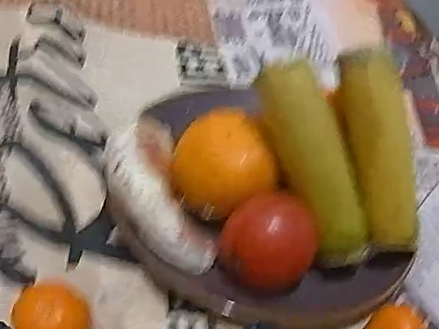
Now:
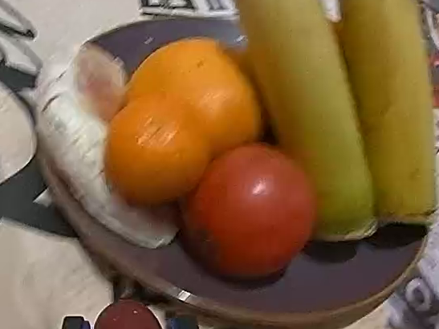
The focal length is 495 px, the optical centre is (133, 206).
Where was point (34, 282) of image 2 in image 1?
[108, 299]
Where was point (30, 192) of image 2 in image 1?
[103, 230]
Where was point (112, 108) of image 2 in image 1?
[164, 169]
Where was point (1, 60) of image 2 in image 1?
[71, 128]
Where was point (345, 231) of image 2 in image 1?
[344, 256]
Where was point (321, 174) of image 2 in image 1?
[321, 214]
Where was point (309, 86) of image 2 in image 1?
[310, 149]
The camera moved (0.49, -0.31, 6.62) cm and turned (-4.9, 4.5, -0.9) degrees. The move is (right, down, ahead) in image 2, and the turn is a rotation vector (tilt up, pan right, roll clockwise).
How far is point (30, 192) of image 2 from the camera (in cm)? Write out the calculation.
Match in image 1: (103, 230)
Lens distortion: small
With the camera's turn undone = (103, 230) rotated by (4.9, -4.5, 0.9) degrees = (64, 187)
Shift in x = 64 - 30 = 34 px
Pixels from centre = 64 - 133 = -69 px
Depth = (focal length * move right - pixels from centre * move ahead) / shift = (495 * 0.49 - (-69) * 6.62) / 34 = (242.55 - (-456.78)) / 34 = 699.33 / 34 = 20.6 cm
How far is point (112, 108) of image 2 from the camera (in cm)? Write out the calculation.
Match in image 1: (164, 169)
Lens distortion: small
With the camera's turn undone = (164, 169) rotated by (4.9, -4.5, 0.9) degrees = (126, 126)
Shift in y = 126 - 108 = 18 px
Pixels from centre = 126 - 206 = -80 px
Depth = (focal length * move down - pixels from centre * move ahead) / shift = (495 * (-0.31) - (-80) * 6.62) / 18 = (-153.45 - (-529.6)) / 18 = 376.15 / 18 = 20.9 cm
